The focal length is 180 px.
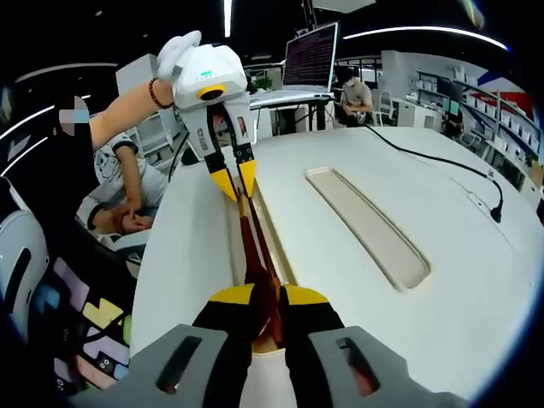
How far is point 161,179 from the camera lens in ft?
2.047

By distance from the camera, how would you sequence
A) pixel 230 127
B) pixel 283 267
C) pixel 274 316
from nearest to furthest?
pixel 274 316 < pixel 283 267 < pixel 230 127

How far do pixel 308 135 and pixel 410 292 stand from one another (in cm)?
46.1

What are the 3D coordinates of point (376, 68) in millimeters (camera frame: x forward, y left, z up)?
(3459, -3028, 3885)

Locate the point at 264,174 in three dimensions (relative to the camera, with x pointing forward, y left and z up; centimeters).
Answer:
(31.8, 1.3, 5.3)

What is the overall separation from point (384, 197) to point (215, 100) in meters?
0.258

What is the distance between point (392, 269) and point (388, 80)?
5.615 meters

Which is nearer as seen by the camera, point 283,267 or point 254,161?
point 283,267

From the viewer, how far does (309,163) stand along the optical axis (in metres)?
0.335

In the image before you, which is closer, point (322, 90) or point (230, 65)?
point (230, 65)

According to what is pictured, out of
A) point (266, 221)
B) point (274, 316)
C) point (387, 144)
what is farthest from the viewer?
point (387, 144)

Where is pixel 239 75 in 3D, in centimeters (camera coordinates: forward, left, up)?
(12.9, 2.9, 11.3)

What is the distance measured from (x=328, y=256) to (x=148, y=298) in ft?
0.637

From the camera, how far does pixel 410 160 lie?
1.075ft

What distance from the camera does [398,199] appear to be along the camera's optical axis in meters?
0.225

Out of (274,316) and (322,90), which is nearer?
(274,316)

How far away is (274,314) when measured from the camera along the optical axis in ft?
0.349

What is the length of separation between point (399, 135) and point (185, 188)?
663mm

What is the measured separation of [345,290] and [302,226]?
91mm

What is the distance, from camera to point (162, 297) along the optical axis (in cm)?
14.1

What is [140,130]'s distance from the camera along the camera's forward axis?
1.825 meters

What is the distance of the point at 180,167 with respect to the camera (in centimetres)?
40.8

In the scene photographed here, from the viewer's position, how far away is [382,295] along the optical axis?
0.125 metres
